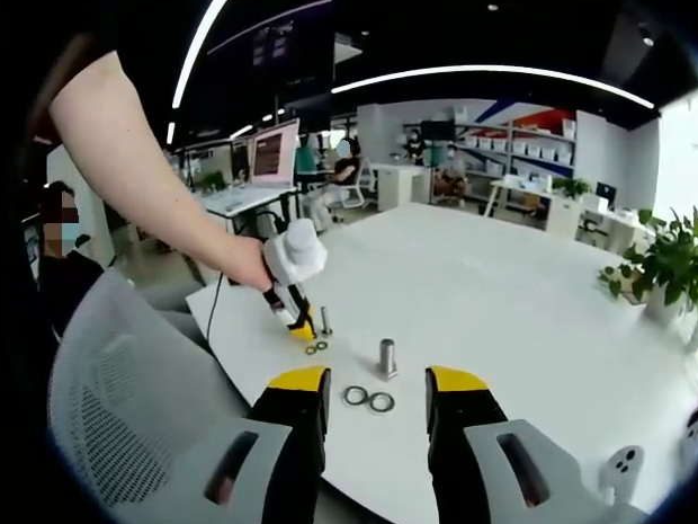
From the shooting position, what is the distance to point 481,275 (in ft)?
1.789

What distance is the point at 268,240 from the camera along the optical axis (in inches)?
11.93

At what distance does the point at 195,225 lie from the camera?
0.789 feet

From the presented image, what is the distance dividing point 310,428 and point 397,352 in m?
0.319

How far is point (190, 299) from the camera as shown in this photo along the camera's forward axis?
1.725 feet

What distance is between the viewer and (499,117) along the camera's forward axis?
3.691 m

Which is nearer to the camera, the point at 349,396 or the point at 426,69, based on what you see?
the point at 349,396

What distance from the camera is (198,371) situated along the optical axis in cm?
28.5

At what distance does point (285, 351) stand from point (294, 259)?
0.581ft

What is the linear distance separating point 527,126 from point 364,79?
3510 mm

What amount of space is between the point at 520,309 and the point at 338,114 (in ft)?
22.880

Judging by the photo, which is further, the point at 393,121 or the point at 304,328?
the point at 393,121

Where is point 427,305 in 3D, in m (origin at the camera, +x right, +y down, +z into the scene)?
(0.158, 0.090, 0.460)

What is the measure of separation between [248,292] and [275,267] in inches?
11.83

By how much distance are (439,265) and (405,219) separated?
1.484ft

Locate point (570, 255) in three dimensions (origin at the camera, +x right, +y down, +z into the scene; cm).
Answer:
(83.3, -2.7, 60.9)

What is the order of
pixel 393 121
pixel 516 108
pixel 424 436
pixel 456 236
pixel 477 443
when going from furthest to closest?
pixel 393 121, pixel 516 108, pixel 456 236, pixel 424 436, pixel 477 443

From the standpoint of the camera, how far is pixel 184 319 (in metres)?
0.524

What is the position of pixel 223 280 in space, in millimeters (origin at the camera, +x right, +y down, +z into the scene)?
(-359, 50, 611)

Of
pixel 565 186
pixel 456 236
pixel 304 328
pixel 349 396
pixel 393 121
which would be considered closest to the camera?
pixel 349 396

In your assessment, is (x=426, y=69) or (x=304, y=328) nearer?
(x=304, y=328)

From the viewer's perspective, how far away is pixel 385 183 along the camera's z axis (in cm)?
360.8

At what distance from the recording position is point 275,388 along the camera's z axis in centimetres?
8.7
